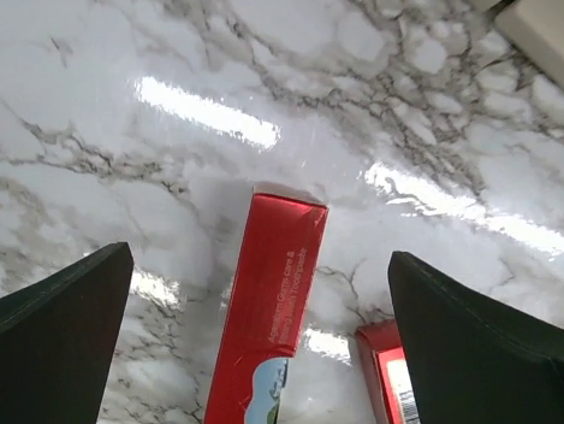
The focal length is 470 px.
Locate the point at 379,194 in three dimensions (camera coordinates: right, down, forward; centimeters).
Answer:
(6.1, -1.1, 29.8)

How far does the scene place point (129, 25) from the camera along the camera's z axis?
27.2 centimetres

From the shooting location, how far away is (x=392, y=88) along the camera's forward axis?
0.293 m

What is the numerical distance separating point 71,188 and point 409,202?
208mm

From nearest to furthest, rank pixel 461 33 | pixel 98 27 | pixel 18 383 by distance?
pixel 18 383, pixel 98 27, pixel 461 33

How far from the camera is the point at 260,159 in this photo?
28.8 centimetres

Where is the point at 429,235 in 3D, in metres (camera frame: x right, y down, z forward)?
(0.095, 0.015, 0.304)

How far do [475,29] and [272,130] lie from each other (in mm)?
144

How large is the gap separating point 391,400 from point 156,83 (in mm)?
228

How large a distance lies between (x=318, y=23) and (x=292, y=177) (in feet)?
0.311

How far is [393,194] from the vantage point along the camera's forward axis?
29.9 cm

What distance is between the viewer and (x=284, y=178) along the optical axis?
290 millimetres

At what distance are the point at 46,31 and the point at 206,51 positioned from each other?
9.2 cm

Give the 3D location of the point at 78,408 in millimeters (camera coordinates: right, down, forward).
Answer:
(-49, 48, 114)

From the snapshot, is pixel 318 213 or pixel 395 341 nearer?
pixel 318 213

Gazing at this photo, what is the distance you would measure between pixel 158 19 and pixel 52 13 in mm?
60

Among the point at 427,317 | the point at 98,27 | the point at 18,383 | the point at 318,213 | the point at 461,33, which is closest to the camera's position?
the point at 18,383

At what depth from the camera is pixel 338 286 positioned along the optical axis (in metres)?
0.300

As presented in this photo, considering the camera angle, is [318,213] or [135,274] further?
[135,274]

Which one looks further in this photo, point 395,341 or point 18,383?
point 395,341

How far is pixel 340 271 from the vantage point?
0.983 feet

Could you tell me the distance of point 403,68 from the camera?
11.50 inches

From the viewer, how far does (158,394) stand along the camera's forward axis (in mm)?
294
